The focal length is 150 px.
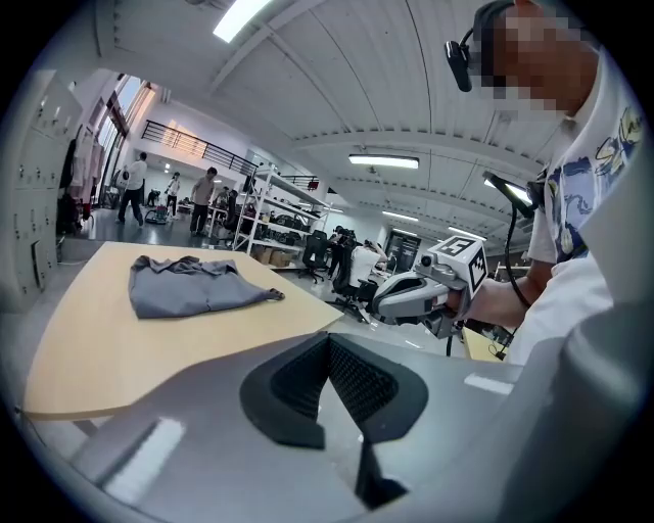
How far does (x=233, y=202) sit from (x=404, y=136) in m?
3.314

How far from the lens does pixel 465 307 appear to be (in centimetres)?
17.5

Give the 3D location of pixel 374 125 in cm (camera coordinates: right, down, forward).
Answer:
(73.3, -198.0, 178.4)

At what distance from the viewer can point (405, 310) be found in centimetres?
17.9

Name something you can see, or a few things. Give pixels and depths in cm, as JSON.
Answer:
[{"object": "grey garment", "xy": [195, 287], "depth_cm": 43.8}]

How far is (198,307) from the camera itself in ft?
1.202

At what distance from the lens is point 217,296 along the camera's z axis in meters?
0.455

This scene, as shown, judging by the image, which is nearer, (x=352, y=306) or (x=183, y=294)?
(x=183, y=294)

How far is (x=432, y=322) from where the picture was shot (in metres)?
0.207

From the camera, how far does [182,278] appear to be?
452mm

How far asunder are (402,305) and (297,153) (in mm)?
3929

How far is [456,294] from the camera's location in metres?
0.180

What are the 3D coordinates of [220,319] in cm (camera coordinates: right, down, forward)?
(-31.3, 18.0, 39.4)

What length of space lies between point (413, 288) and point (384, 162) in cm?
264.4

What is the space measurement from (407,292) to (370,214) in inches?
208.31

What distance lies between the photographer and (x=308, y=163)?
3.468 meters

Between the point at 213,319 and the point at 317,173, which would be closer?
the point at 213,319

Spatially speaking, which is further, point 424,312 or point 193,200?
point 193,200
